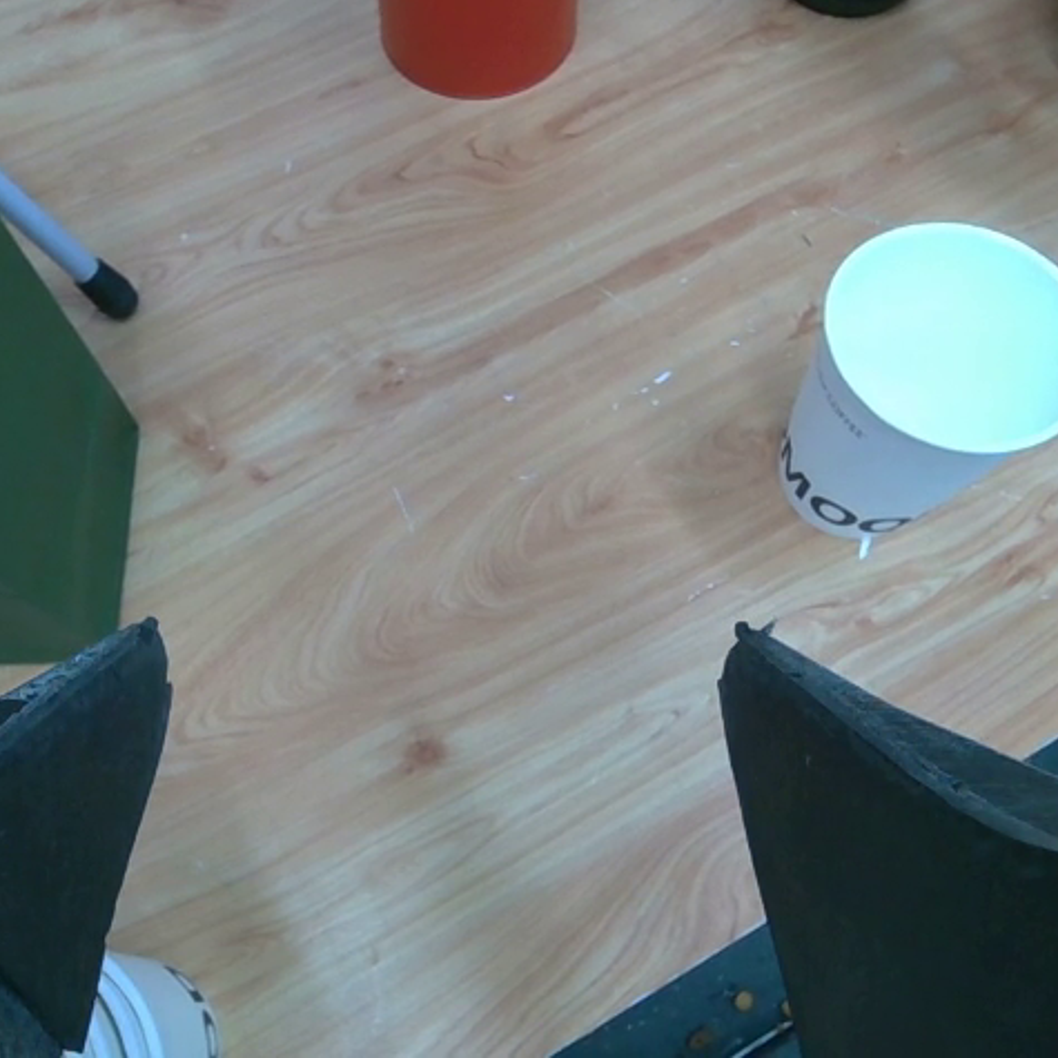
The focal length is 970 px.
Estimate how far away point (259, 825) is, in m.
0.371
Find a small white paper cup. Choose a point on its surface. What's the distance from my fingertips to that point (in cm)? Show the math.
Where the fingertips would meet: at (444, 646), depth ~ 14.9 cm
Small white paper cup: at (952, 377), depth ~ 31.3 cm
Ahead = object depth - fingertip depth = 31.3 - 14.9 = 16.4 cm
Right of the fingertips ~ 16.4 cm
Down from the fingertips ~ -6.8 cm
Straight-line distance = sqrt(ahead**2 + right**2 + down**2) = sqrt(16.4**2 + 16.4**2 + (-6.8)**2) = 24.2 cm
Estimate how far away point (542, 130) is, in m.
0.492
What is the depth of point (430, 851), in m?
0.365
